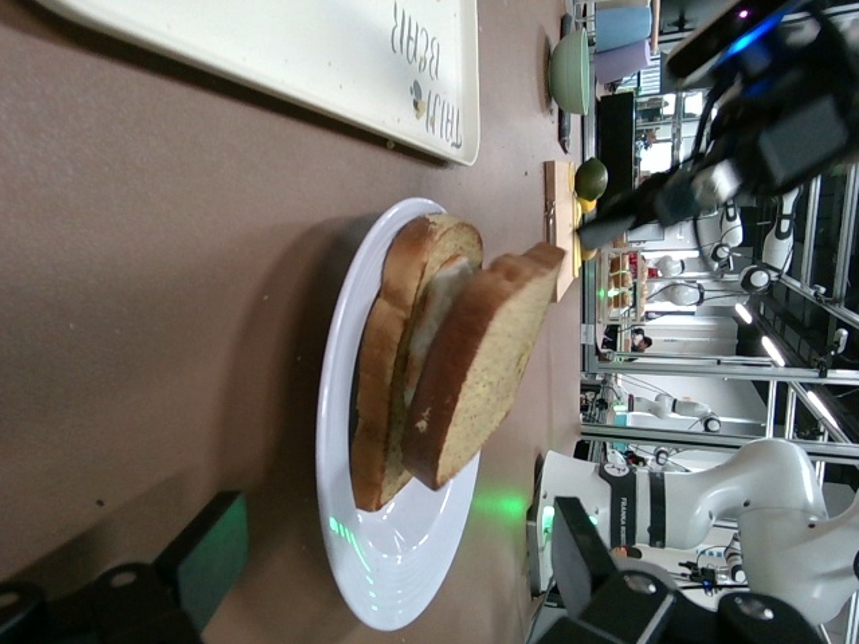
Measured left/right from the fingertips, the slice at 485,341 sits 3.0 cm to the right.
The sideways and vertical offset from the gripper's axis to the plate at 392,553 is 1.1 cm to the left and 6.1 cm down.
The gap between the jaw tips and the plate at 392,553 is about 11.3 cm.
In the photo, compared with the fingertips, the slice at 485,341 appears higher.
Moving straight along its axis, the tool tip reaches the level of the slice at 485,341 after 4.5 cm.
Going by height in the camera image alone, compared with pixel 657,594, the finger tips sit higher.
